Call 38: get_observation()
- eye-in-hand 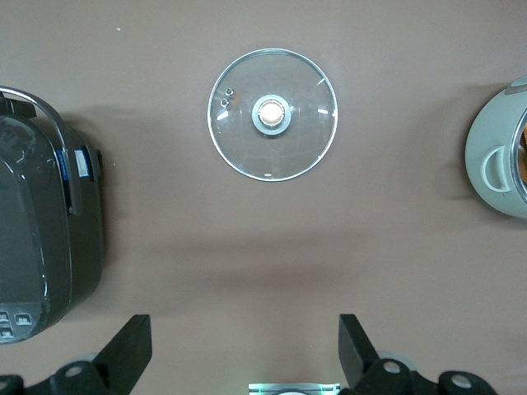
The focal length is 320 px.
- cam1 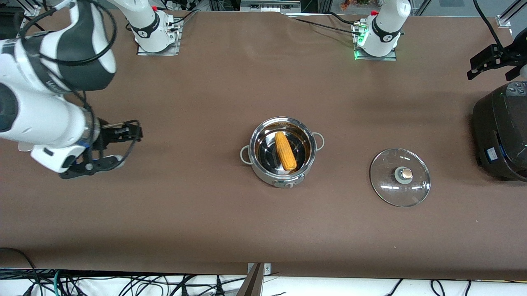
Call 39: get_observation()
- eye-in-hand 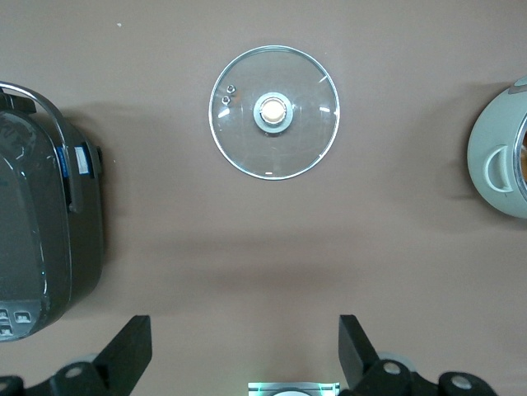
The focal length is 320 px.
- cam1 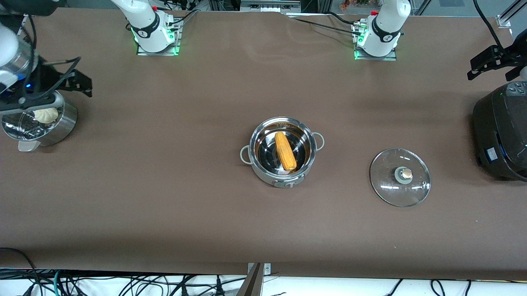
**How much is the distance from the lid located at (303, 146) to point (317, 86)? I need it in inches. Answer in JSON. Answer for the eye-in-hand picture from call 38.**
{"value_in": 4.4}

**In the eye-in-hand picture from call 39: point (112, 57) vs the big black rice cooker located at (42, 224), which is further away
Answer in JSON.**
{"value": "point (112, 57)"}

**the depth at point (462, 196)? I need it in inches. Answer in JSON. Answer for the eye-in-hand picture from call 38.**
{"value_in": 23.9}

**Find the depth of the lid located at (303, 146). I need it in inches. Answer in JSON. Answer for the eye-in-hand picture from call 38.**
{"value_in": 23.6}

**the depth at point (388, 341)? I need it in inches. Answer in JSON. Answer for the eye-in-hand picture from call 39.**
{"value_in": 25.6}

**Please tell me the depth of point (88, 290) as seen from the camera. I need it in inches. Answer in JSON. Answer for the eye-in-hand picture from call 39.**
{"value_in": 21.7}

